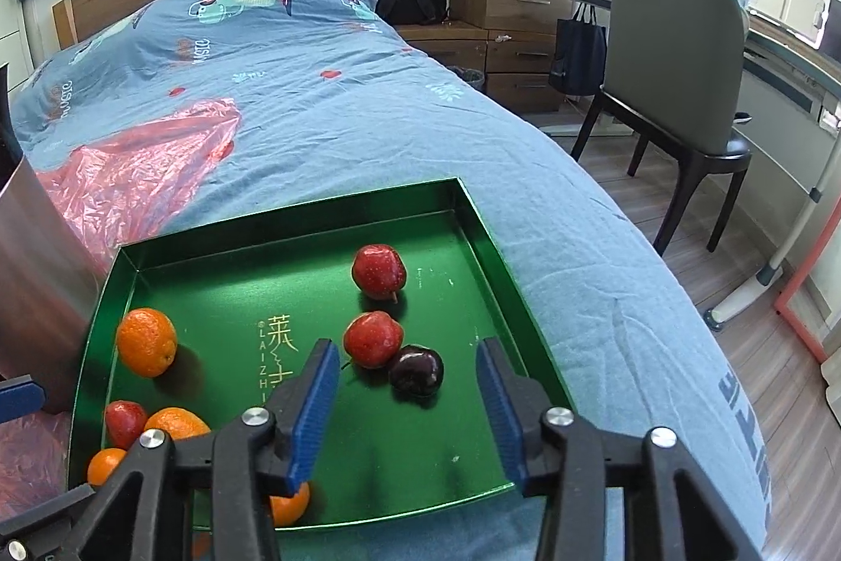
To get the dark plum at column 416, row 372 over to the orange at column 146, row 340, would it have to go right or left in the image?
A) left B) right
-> A)
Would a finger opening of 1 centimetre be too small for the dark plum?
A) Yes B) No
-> A)
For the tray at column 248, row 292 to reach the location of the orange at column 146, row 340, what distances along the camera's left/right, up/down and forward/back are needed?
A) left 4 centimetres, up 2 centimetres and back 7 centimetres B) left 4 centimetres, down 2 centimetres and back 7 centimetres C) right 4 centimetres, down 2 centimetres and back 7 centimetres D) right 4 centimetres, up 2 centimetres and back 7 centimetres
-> B)
